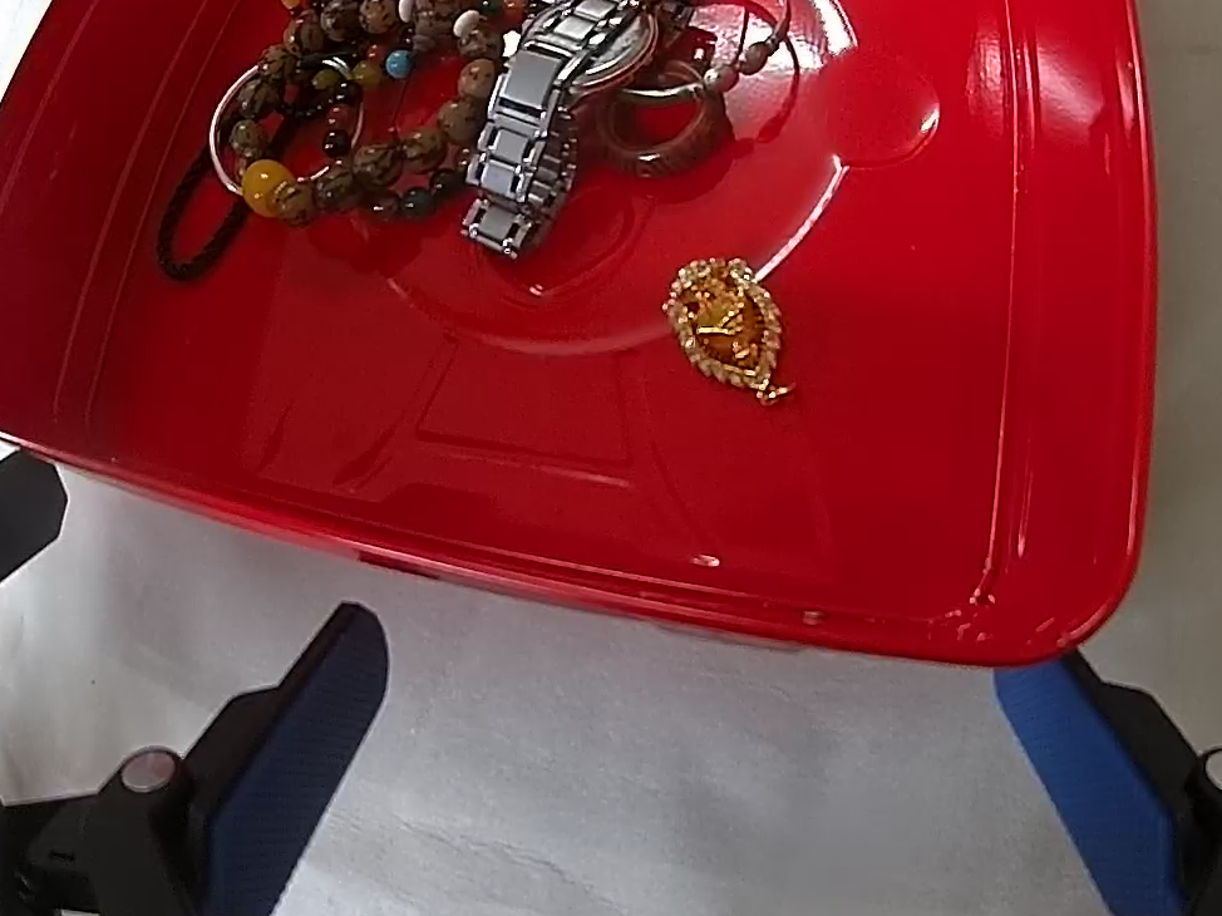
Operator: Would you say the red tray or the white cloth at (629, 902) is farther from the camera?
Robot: The red tray
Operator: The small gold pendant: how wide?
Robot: About 0.020m
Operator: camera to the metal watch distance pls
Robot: About 0.145m
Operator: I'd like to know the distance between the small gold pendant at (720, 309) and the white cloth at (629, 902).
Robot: About 0.119m
